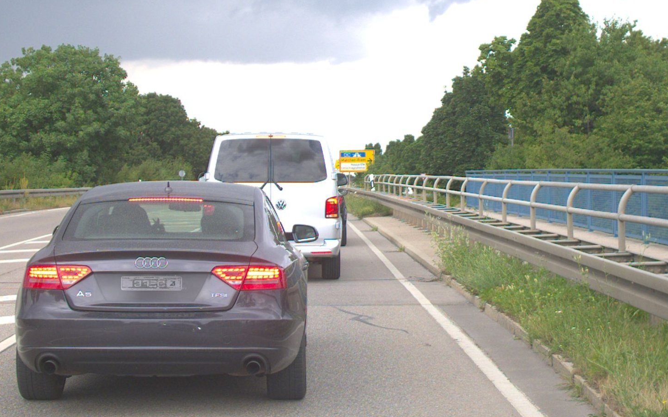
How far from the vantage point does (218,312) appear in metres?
9.05

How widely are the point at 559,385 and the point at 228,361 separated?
2831 mm

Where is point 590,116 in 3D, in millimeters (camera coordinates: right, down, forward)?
(8698, -3090, 53358)

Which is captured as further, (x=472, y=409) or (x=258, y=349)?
(x=472, y=409)

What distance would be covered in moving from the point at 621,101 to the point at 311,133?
31.1 metres

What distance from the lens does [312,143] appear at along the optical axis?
2037 centimetres

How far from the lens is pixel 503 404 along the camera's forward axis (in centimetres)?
1008

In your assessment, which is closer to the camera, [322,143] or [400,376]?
[400,376]

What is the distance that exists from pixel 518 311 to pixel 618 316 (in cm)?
295

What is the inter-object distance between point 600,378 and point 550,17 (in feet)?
151

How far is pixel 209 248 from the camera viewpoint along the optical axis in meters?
9.20

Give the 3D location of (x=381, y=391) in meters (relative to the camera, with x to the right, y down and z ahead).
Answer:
(0.32, 1.22, 10.63)

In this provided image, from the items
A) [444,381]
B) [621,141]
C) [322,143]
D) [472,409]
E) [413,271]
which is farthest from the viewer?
[621,141]

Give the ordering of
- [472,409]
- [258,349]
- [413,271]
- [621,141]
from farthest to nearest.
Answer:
[621,141], [413,271], [472,409], [258,349]

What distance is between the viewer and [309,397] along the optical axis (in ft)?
32.0

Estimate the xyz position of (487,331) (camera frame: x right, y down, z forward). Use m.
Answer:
(1.42, 1.13, 14.56)

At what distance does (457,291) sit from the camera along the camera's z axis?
19038 mm

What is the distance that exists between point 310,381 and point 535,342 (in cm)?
411

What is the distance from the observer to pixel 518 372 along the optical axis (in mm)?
11583

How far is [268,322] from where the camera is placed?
30.0ft

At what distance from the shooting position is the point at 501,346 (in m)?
13.3

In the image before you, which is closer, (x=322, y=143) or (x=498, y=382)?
(x=498, y=382)

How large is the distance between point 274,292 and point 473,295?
9.41 m
